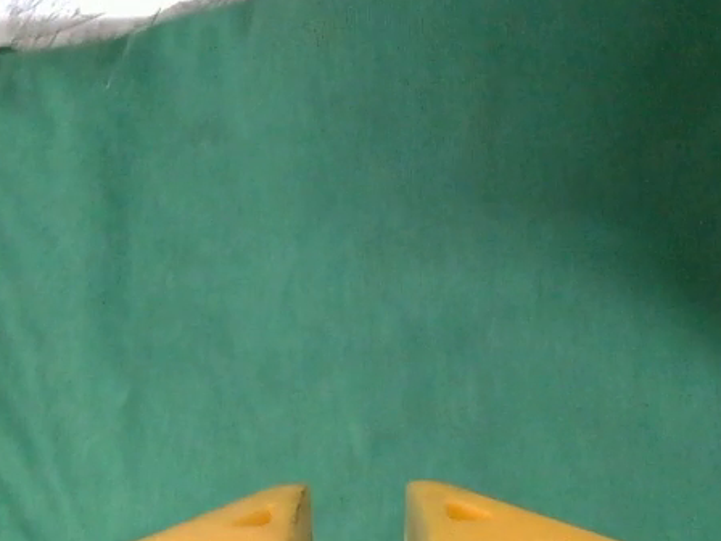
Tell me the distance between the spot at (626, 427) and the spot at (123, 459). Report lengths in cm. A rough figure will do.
19
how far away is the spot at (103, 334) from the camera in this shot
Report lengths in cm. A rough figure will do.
23
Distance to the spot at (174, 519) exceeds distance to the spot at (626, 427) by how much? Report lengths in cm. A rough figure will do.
9
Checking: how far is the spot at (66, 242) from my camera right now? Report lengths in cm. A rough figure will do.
23
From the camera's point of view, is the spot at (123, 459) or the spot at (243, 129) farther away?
spot at (123, 459)
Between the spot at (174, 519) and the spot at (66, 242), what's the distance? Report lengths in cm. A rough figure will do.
11
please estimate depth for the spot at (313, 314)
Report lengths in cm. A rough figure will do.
18
